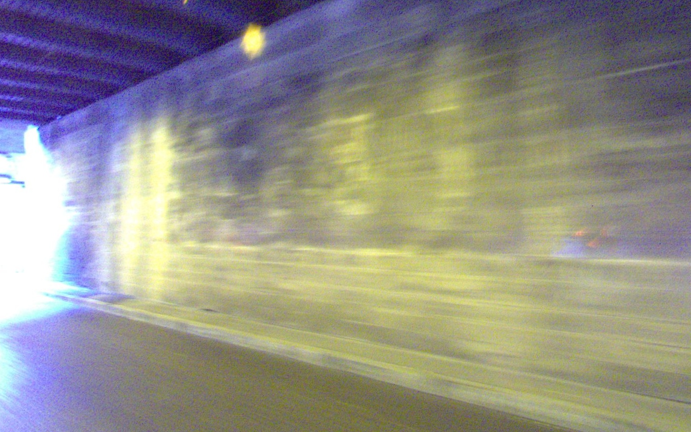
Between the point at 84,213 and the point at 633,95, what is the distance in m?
12.1

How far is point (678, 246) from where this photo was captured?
12.2 ft

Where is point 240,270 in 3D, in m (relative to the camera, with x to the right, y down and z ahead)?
(-1.61, 0.82, 7.67)

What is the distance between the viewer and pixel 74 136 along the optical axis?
1300 cm

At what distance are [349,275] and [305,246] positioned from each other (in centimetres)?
87

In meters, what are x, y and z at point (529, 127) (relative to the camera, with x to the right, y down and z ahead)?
(1.71, -0.80, 4.57)

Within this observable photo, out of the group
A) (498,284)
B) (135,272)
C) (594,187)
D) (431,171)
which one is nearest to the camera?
(594,187)

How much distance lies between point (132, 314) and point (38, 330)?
143 cm

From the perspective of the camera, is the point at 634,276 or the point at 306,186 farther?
the point at 306,186

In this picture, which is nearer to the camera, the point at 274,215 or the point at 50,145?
the point at 274,215

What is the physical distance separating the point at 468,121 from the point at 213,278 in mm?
5031

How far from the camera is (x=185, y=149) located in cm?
902

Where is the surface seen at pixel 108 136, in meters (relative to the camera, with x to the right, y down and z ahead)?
(-5.38, -1.74, 11.48)

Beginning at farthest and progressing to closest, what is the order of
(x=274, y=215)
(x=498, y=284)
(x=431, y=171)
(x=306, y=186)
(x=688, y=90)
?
(x=274, y=215)
(x=306, y=186)
(x=431, y=171)
(x=498, y=284)
(x=688, y=90)

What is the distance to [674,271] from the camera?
3.72 metres

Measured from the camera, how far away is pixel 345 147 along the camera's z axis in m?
6.23

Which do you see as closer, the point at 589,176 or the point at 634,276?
the point at 634,276

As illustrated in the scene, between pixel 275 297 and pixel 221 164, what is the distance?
8.10 ft

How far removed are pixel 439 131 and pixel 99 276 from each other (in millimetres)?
9380

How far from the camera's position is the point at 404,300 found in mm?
5427

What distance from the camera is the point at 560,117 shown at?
14.5ft

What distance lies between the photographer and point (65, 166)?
13.5 metres

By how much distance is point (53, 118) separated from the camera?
14.2m
